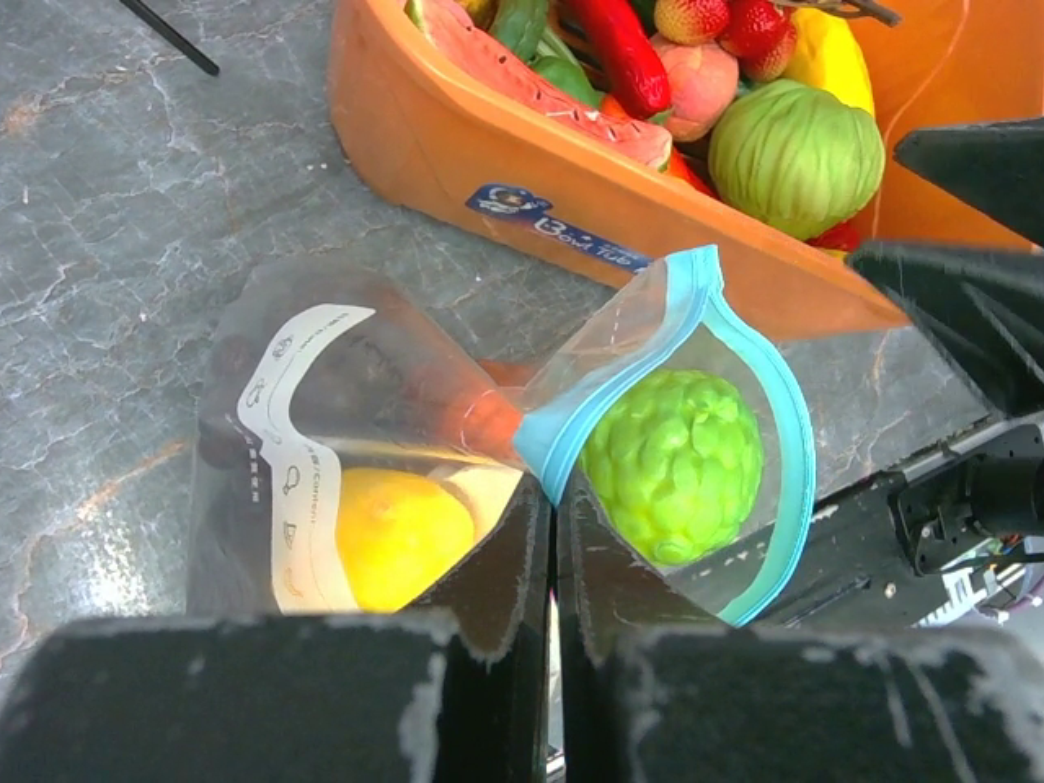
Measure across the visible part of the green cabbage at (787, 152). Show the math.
True size: about 9.4 cm
Edge pixels: (720, 119), (872, 195)
Size in pixels = sqrt((872 - 720)^2 + (195 - 119)^2) = 170 px
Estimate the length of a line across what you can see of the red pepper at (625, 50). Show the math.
True size: about 2.7 cm
Edge pixels: (601, 63), (647, 39)
Size in pixels = sqrt((647 - 601)^2 + (63 - 39)^2) = 52 px
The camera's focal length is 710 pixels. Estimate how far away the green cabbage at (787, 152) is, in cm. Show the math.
Depth = focal length * true size / size in pixels = 710 * 9.4 / 170 = 39.3 cm
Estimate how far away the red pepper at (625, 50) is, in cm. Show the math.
Depth = focal length * true size / size in pixels = 710 * 2.7 / 52 = 36.9 cm
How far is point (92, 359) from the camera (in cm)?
32.7
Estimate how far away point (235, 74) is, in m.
0.366
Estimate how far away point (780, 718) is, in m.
0.031
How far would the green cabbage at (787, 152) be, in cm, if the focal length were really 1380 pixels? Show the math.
Depth = focal length * true size / size in pixels = 1380 * 9.4 / 170 = 76.3 cm
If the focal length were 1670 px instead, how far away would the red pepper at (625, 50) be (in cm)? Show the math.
Depth = focal length * true size / size in pixels = 1670 * 2.7 / 52 = 86.7 cm
